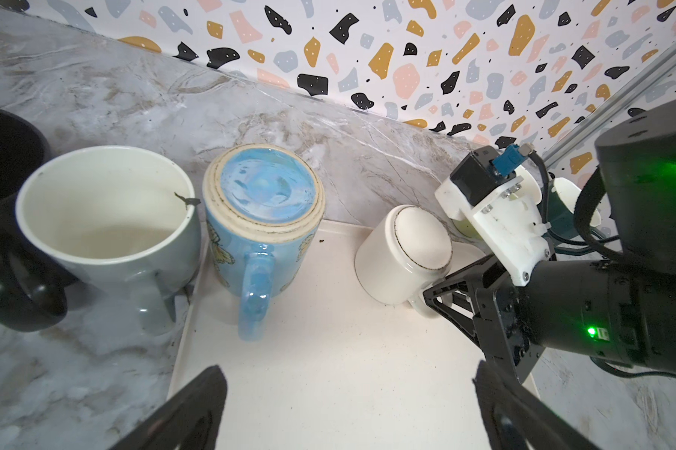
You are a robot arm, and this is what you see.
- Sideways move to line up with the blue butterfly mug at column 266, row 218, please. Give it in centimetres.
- Left by 5.6 cm.
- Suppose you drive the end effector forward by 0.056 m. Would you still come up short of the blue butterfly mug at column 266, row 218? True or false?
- True.
